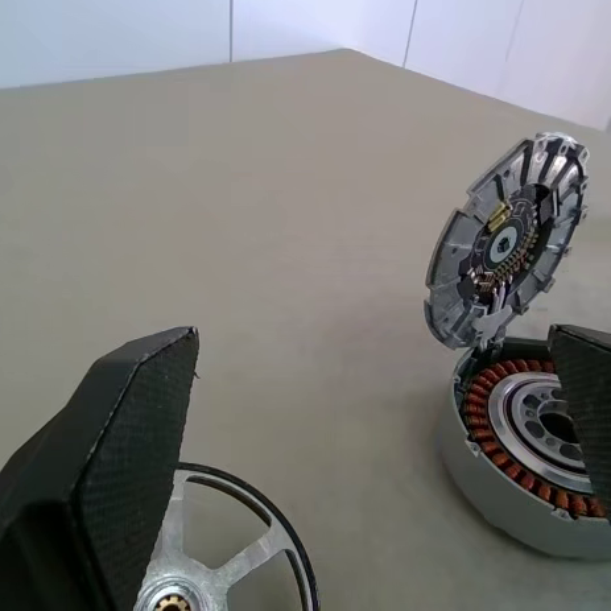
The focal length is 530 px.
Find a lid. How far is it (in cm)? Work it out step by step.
Pixel: (502, 248)
Edges: (452, 348), (560, 133)
Span in pixels = √((560 − 452)² + (348 − 133)²) = 241 px
True span ≈ 8.0 cm
Distance = focal length × true span ÷ span in pixels = 530 × 8.0 ÷ 241 = 17.6 cm
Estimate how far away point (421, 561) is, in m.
0.16
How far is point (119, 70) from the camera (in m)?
0.55
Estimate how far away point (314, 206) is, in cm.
34.5
